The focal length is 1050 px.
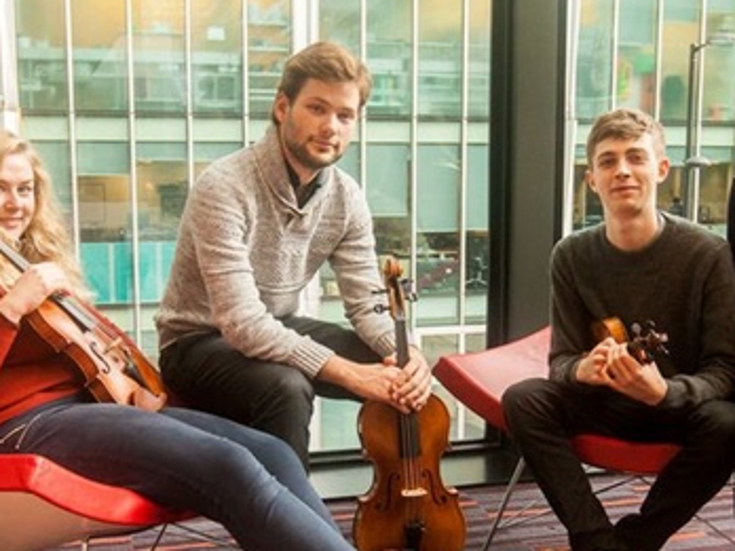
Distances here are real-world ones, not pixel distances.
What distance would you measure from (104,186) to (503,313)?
1316 mm

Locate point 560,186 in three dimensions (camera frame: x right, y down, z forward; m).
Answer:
(0.58, -0.27, 3.14)

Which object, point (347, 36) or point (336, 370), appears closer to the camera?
point (336, 370)

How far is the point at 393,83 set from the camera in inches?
138

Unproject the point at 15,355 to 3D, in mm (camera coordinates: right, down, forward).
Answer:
(-687, 158, 2089)

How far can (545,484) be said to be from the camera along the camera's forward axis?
2.32 m

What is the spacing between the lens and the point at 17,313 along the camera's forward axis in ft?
6.39

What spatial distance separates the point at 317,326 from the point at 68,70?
1.19 m

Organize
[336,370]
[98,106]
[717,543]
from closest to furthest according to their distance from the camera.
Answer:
1. [336,370]
2. [717,543]
3. [98,106]

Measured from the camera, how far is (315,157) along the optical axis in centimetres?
238

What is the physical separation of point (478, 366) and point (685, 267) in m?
0.62

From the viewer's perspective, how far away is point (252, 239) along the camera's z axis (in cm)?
243

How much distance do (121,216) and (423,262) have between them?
996mm

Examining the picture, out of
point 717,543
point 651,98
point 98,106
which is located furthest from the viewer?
point 651,98

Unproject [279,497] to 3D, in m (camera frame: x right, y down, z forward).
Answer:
(-0.16, 0.40, 1.89)

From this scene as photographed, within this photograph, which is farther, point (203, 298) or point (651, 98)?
point (651, 98)

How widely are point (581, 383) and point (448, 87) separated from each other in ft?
4.67

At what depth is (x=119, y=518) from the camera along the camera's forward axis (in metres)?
1.87

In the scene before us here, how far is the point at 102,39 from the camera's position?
126 inches

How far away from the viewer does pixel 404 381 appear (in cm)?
222

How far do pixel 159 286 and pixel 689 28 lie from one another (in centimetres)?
218

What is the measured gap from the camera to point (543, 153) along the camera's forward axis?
319cm

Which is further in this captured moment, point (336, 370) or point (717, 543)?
point (717, 543)
